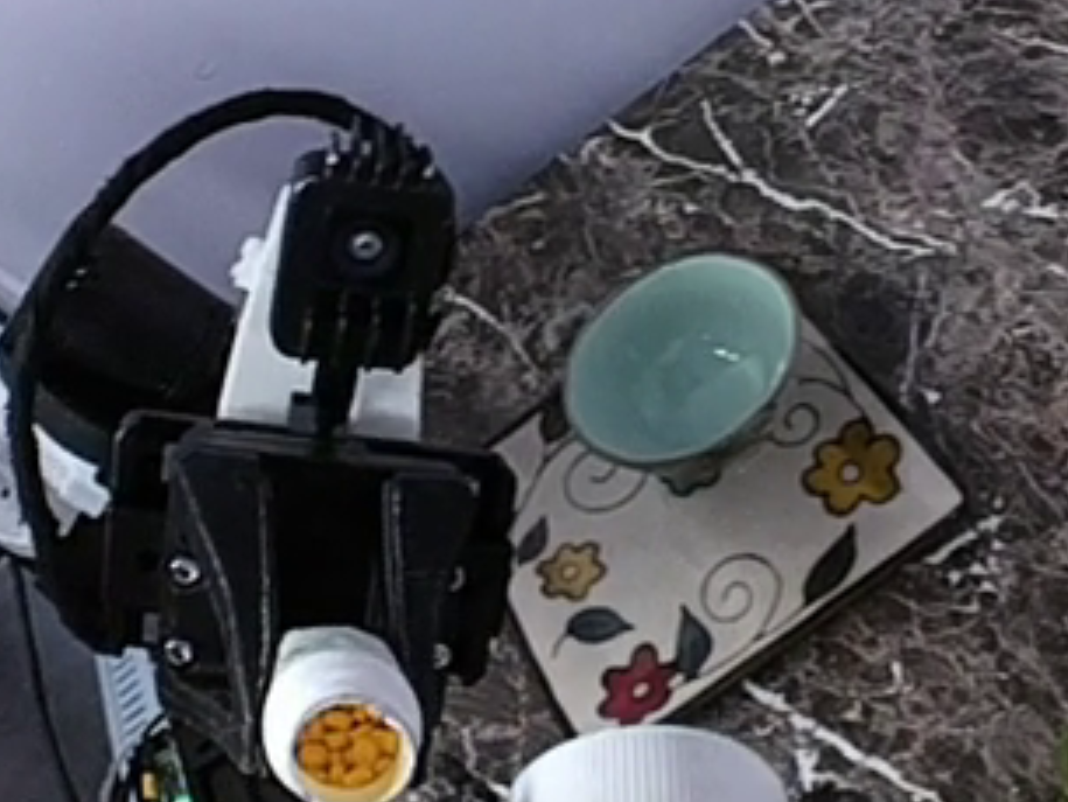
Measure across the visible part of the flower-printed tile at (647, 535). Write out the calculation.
Real span: about 20.4 cm
Opposite edges: (518, 629), (862, 381)
Span in pixels = sqrt((862 - 518)^2 + (629 - 381)^2) = 424 px
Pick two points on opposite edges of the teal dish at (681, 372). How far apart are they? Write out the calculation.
Real span: about 11.8 cm
Opposite edges: (597, 453), (775, 275)
Span in pixels = sqrt((775 - 597)^2 + (453 - 275)^2) = 252 px
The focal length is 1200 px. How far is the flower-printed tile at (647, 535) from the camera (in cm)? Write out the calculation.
Distance from the camera = focal length * real span / span in pixels = 1200 * 20.4 / 424 = 57.7 cm
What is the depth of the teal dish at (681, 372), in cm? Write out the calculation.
Distance from the camera = focal length * real span / span in pixels = 1200 * 11.8 / 252 = 56.2 cm
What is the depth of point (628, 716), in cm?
50.0
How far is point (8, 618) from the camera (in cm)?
74.2
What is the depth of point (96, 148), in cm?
71.6
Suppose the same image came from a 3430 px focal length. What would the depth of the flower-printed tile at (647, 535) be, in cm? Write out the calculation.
Distance from the camera = focal length * real span / span in pixels = 3430 * 20.4 / 424 = 165.0 cm
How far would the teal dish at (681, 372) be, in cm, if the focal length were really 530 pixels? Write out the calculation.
Distance from the camera = focal length * real span / span in pixels = 530 * 11.8 / 252 = 24.8 cm
